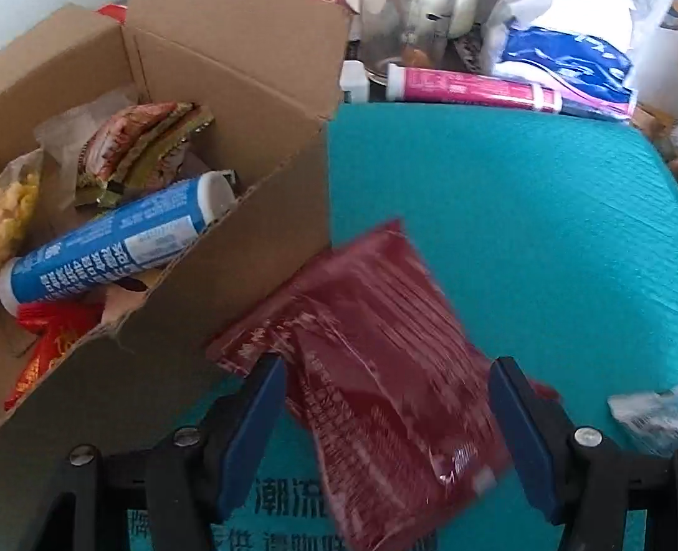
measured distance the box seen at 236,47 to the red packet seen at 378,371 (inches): 5.4
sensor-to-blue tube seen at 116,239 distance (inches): 5.2
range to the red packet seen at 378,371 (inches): 5.0
